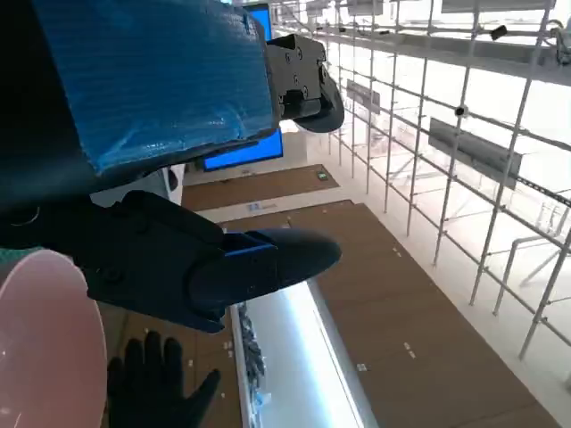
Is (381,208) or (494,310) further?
(381,208)

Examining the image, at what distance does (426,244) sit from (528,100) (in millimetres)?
1526

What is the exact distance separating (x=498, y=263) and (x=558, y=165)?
894mm

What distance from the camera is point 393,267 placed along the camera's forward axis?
3.08 metres

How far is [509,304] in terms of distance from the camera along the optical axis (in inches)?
106.49

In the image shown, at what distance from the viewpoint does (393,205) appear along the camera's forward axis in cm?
406.0

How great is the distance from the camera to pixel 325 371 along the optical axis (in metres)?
2.52

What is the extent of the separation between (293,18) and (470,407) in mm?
4635

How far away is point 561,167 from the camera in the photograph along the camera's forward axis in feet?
7.70

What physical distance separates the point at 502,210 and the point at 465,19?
1.54 meters

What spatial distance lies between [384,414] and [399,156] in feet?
9.65

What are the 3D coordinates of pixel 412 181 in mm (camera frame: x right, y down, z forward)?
(1420, -384, 3861)

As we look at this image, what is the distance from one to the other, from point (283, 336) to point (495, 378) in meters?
1.48

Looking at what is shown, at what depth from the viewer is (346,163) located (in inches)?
200.10

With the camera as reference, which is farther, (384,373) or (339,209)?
(339,209)

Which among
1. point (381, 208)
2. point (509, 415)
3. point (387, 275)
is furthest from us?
point (381, 208)

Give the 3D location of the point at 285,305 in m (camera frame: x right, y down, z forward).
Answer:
(0.007, 0.778, 3.053)

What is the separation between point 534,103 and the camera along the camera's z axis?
94.35 inches

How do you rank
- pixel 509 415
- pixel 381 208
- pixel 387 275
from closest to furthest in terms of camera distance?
pixel 509 415 → pixel 387 275 → pixel 381 208

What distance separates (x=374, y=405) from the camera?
2.08m

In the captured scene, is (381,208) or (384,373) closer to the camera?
(384,373)

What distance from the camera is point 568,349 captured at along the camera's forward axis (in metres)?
2.32

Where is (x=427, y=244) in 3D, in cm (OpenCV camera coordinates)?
(141.6, 28.2, 344.2)
